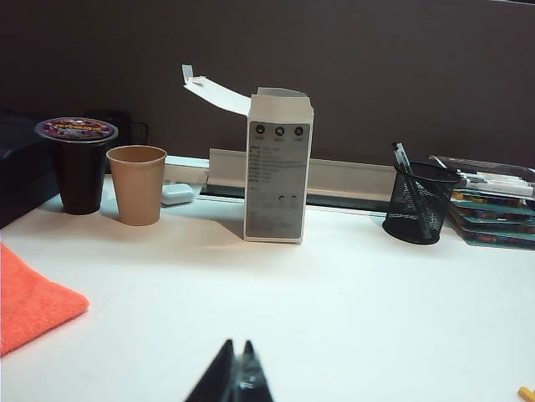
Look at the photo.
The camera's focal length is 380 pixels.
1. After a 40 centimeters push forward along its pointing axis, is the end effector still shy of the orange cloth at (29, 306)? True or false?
false
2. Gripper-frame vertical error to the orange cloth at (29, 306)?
down: 16.8 centimeters
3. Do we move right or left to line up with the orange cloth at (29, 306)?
left
